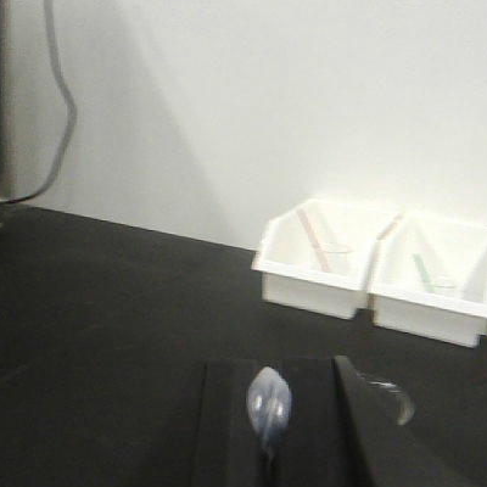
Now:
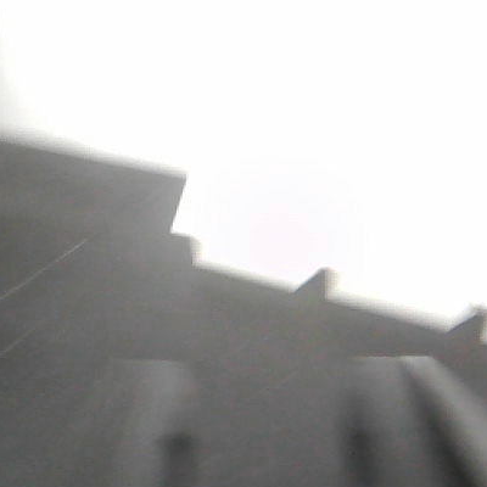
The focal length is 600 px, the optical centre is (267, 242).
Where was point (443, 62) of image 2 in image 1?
[444, 158]
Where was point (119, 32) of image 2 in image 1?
[188, 128]
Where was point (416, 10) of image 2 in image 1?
[425, 122]
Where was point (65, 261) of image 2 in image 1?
[156, 292]
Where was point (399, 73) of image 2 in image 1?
[411, 165]
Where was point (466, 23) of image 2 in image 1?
[461, 132]
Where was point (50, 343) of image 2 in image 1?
[170, 339]
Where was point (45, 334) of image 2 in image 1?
[163, 334]
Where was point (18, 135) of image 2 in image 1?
[78, 209]
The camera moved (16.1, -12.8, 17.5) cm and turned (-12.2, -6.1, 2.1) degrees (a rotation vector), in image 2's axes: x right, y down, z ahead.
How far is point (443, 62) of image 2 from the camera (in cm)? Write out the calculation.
Match in image 1: (444, 158)
Lens distortion: small
With the camera's turn undone = (444, 158) rotated by (12.2, 6.1, -2.1) degrees = (523, 7)
Shift in x = 523 - 443 = 80 px
Pixels from centre = 523 - 267 = 256 px
Depth = (focal length * move right - pixels from centre * move ahead) / shift = (600 * 16.1 - 256 * 17.5) / 80 = (9660 - 4480) / 80 = 5180 / 80 = 64.8 cm
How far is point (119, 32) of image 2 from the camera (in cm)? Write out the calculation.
Match in image 1: (188, 128)
Lens distortion: small
With the camera's turn undone = (188, 128) rotated by (12.2, 6.1, -2.1) degrees = (243, -8)
Shift in x = 243 - 119 = 124 px
Pixels from centre = 243 - 267 = -24 px
Depth = (focal length * move right - pixels from centre * move ahead) / shift = (600 * 16.1 - (-24) * 17.5) / 124 = (9660 - (-420)) / 124 = 10080 / 124 = 81.3 cm
